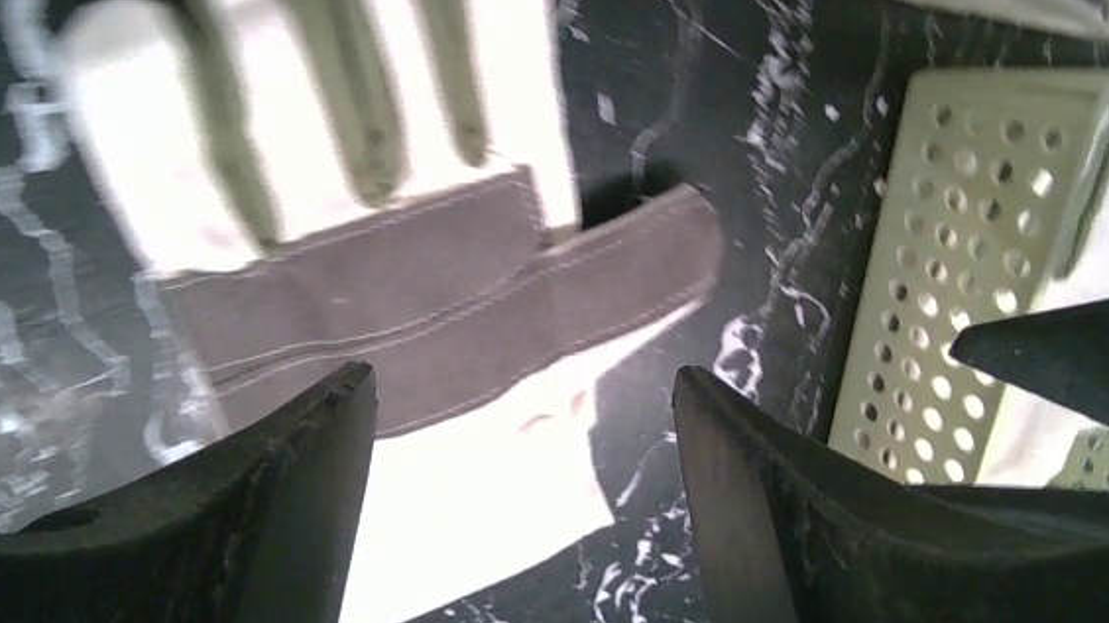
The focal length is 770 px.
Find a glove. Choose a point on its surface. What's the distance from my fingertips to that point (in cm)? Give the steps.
Where the fingertips would meet: at (523, 380), depth: about 14.9 cm
Glove: at (327, 158), depth: about 22.2 cm
Ahead = object depth - fingertip depth = 22.2 - 14.9 = 7.3 cm
Right of the fingertips: about -5.7 cm
Down from the fingertips: about -5.5 cm
Straight-line distance = sqrt(ahead^2 + right^2 + down^2) = sqrt(7.3^2 + (-5.7)^2 + (-5.5)^2) = 10.8 cm
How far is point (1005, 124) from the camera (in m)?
0.274
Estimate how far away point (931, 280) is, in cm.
30.9
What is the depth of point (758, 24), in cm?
27.8
